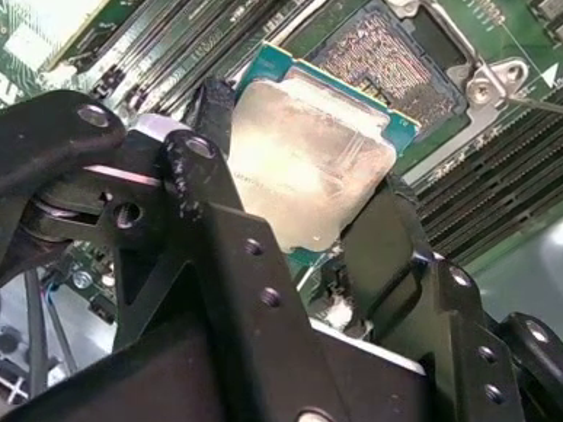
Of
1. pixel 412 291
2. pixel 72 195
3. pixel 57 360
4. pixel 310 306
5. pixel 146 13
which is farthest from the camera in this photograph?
pixel 57 360

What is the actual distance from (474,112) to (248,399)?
16.8cm

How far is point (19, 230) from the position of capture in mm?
95

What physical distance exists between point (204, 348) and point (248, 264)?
0.045 ft

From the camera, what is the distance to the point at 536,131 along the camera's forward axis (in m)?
0.206

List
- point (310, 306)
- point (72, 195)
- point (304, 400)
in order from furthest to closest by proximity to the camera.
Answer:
point (310, 306), point (72, 195), point (304, 400)

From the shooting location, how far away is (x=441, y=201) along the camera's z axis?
0.224m

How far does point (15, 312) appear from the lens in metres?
0.272

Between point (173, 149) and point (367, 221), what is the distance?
6.0 cm

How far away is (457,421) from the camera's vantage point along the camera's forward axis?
79 mm

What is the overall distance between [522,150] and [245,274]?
0.166 meters

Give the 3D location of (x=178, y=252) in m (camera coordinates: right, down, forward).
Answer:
(-0.017, 0.007, 0.093)

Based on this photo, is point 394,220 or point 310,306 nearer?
point 394,220

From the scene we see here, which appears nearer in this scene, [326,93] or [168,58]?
[326,93]

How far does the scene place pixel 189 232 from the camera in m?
0.091

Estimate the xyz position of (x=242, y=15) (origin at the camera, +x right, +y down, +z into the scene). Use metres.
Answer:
(-0.013, -0.065, 0.188)

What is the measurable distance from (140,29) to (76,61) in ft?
0.078

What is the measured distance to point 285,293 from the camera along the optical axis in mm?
81

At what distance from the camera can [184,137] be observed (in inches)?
4.43

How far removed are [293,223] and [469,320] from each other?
0.062 m

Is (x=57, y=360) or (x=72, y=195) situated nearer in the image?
(x=72, y=195)

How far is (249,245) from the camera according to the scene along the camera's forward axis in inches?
3.42

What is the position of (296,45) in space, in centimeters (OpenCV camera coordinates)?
(0.5, -5.6, 19.4)
